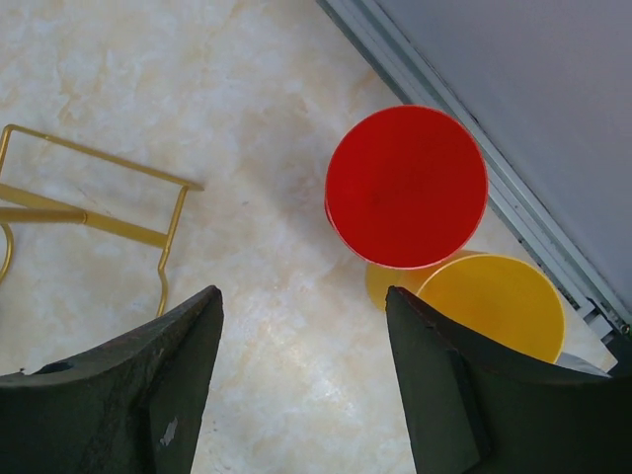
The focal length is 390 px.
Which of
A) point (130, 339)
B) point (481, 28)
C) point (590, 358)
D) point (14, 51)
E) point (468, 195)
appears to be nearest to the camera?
point (130, 339)

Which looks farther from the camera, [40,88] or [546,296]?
[40,88]

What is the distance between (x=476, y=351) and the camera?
84mm

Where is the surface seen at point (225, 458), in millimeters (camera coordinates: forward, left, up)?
(371, 87, -212)

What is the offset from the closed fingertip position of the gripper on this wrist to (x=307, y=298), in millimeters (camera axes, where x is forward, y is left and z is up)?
(216, 4, -35)

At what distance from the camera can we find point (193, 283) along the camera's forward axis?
0.360 meters

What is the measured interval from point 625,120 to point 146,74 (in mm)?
378

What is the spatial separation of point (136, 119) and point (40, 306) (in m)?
0.195

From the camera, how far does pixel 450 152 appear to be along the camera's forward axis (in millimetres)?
206

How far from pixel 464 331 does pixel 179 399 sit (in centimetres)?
7.5

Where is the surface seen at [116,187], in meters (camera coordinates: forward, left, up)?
(0.352, 0.183, 0.049)

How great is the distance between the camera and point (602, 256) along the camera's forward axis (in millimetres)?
395

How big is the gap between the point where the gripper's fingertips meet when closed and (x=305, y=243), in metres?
0.213

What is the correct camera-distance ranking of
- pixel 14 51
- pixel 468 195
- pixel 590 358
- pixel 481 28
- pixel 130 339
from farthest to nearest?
pixel 590 358 > pixel 14 51 > pixel 481 28 > pixel 468 195 > pixel 130 339

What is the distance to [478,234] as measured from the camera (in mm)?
367

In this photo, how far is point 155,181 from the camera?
353mm

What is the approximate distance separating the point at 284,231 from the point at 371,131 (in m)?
0.173

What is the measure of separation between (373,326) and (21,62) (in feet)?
1.314

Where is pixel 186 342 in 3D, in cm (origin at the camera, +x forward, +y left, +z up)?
(10.3, 3.5, -2.7)

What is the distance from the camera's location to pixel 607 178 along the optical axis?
0.307m

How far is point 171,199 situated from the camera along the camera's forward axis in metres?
0.354

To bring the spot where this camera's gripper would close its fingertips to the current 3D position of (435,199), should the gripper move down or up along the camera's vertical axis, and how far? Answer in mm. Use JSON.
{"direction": "up", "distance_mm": 44}

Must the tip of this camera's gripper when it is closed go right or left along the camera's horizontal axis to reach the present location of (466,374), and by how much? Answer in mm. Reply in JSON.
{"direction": "right", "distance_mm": 33}

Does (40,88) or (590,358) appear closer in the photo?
(40,88)

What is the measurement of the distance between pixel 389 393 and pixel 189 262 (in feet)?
0.751

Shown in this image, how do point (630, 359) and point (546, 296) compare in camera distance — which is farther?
point (630, 359)

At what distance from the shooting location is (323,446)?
37.4 cm
